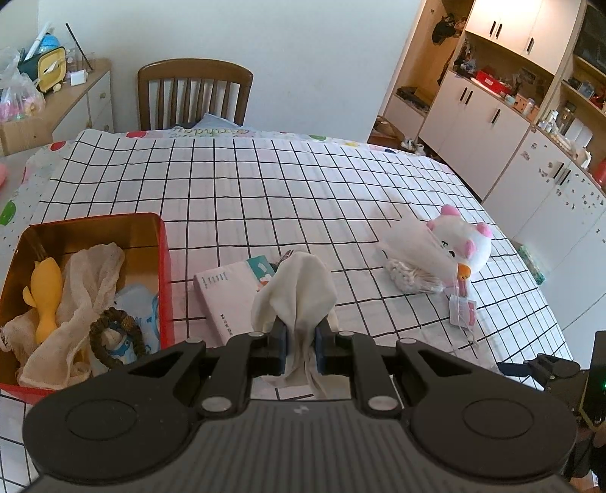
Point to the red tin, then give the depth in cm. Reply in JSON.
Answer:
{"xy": [164, 250], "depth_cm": 24.7}

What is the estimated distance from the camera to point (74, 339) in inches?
6.92

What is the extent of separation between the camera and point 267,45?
36.14 inches

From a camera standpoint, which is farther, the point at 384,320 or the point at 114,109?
the point at 114,109

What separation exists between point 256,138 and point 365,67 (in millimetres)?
945

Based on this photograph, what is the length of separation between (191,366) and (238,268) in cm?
22.5

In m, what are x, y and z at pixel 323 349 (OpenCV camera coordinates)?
(0.008, 0.035, 0.100)

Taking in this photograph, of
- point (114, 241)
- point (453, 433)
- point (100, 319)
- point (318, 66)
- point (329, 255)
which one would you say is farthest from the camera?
point (318, 66)

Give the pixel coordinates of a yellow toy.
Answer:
(46, 296)

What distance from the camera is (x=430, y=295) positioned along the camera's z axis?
0.36 m

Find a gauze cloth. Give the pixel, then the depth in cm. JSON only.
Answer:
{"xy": [87, 277], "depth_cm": 22.8}

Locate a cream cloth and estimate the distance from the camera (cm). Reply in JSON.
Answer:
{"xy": [298, 292], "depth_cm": 14.6}

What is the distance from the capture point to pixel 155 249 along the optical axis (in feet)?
0.98

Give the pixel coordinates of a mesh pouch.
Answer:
(407,250)

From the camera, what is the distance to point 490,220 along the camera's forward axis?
578 mm

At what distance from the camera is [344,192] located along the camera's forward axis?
1.559 feet

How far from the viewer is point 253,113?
1.15 m

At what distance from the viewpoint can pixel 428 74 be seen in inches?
95.40

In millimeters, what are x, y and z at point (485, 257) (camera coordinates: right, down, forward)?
(272, 7, 352)

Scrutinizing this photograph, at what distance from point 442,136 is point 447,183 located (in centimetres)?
208.6

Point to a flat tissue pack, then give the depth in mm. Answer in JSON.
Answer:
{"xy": [227, 292], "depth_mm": 273}

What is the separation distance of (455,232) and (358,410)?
376mm

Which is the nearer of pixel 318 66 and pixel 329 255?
pixel 329 255
